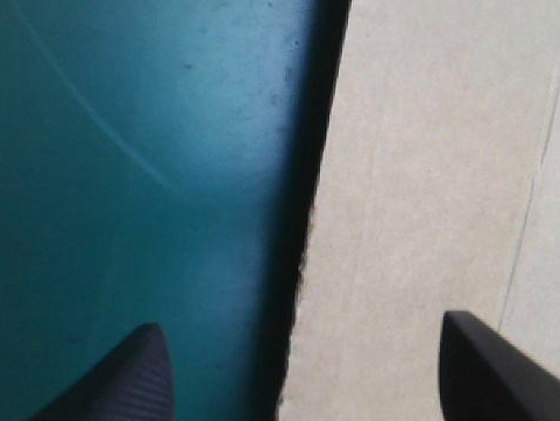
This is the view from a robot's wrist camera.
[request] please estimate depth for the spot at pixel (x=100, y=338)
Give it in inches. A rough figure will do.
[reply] 8
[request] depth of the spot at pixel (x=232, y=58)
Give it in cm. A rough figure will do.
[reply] 20
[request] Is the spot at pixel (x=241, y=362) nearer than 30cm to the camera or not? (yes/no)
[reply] Yes.
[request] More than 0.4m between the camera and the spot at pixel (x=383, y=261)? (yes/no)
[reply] No.
